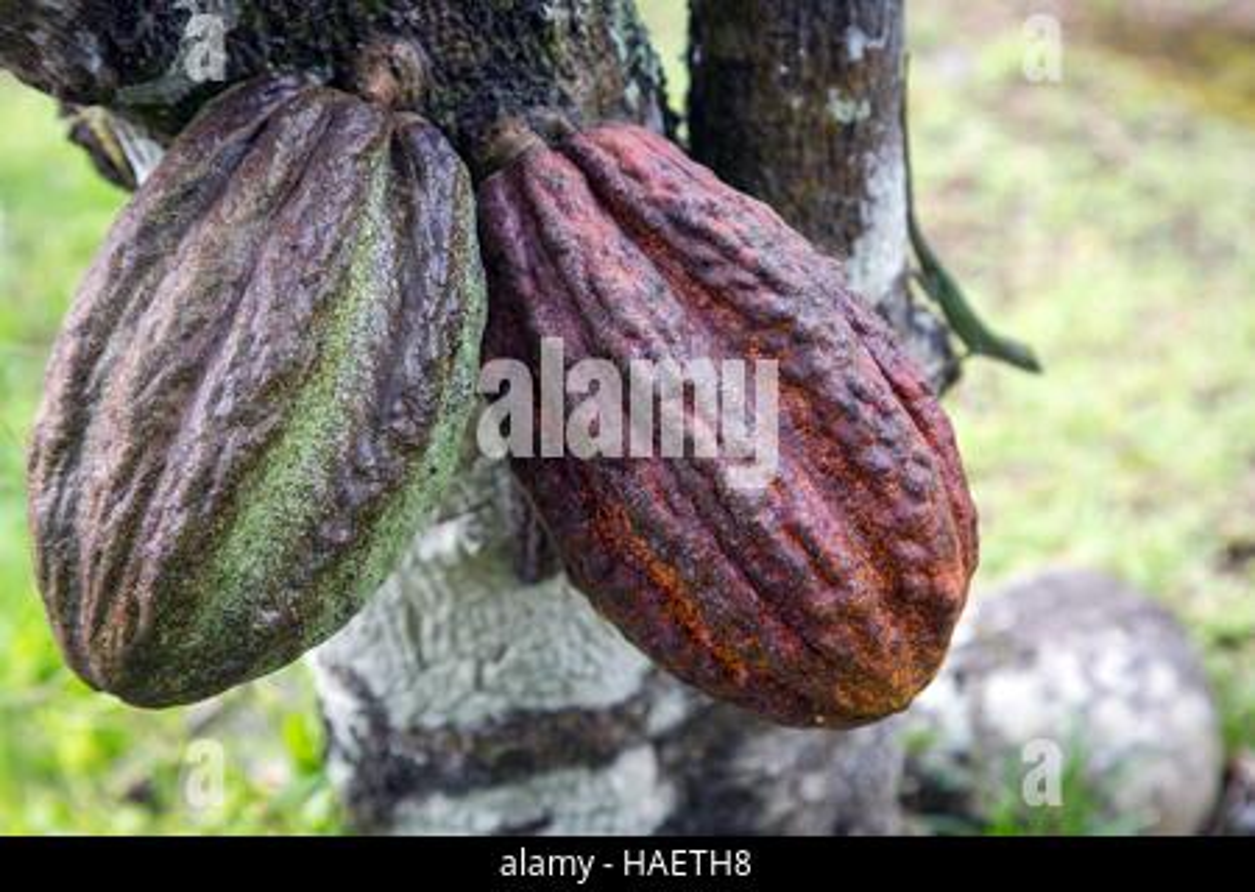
<question>Give me the depth of the cacao pod seen at (257, 391).
a. 626 mm
b. 1231 mm</question>
<answer>a. 626 mm</answer>
<question>Would you say the rock sits under 2500 mm away from the camera?
a. Yes
b. No</question>
<answer>a. Yes</answer>
<question>What's nearer the camera in this picture, the spot at pixel (257, 118) or the spot at pixel (980, 408)?
a. the spot at pixel (257, 118)
b. the spot at pixel (980, 408)</question>
<answer>a. the spot at pixel (257, 118)</answer>
<question>Checking: how far is the cacao pod seen at (257, 391) from the rock seen at (1066, 714)?
a. 267 mm
b. 576 mm
c. 2680 mm
d. 1242 mm</question>
<answer>b. 576 mm</answer>
